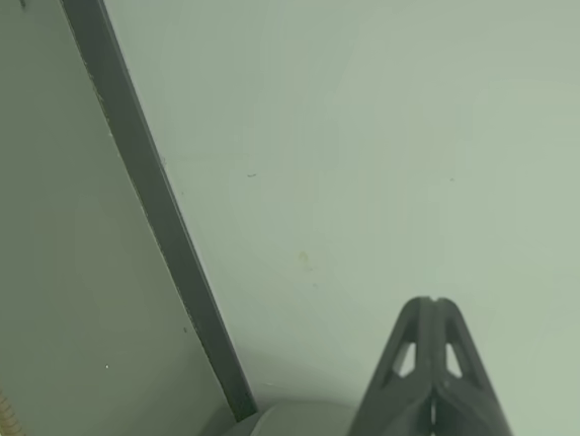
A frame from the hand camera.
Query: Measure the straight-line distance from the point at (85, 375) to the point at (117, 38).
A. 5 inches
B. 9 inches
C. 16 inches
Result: C. 16 inches
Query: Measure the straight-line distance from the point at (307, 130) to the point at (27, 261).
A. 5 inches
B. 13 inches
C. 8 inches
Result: B. 13 inches
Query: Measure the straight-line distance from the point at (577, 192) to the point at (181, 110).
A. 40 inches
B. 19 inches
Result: B. 19 inches
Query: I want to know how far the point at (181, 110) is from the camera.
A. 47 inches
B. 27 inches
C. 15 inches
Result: B. 27 inches
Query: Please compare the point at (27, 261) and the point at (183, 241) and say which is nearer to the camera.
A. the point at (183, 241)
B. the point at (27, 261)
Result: B. the point at (27, 261)
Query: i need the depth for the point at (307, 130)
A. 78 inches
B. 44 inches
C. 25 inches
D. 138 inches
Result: C. 25 inches
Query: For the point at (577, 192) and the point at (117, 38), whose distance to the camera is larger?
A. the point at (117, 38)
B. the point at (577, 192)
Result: A. the point at (117, 38)
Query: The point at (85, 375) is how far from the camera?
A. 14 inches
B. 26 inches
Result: B. 26 inches
